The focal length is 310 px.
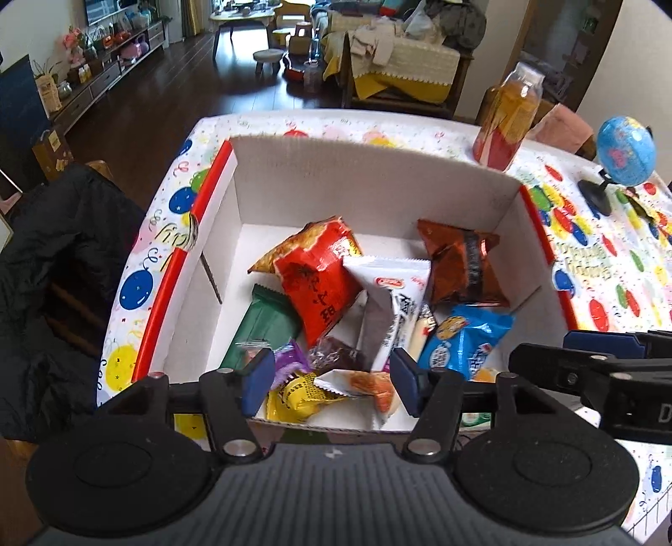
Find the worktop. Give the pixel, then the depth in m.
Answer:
[595,268], 0.356 m

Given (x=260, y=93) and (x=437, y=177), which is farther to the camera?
(x=260, y=93)

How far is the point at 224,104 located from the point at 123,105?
1013mm

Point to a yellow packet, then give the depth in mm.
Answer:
(298, 395), 199 mm

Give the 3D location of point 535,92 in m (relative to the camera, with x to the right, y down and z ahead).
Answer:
(0.291, -0.270, 0.321)

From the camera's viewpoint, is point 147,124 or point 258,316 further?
point 147,124

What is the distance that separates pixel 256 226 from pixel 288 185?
0.07 metres

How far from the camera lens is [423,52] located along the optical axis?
1.44 metres

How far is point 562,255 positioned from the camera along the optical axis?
0.36 m

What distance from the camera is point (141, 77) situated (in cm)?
221.9

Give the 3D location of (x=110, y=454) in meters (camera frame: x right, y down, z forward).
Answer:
(-0.047, 0.037, 0.047)

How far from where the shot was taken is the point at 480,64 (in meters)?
1.57

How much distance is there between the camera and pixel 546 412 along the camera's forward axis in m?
0.07

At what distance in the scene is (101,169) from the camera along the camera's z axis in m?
0.37

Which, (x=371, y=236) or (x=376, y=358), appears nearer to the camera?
(x=376, y=358)

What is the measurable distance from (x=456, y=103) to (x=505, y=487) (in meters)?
2.27

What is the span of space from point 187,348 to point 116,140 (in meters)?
2.19

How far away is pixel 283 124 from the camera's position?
0.44 m

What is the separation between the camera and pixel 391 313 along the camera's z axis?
20.2 centimetres
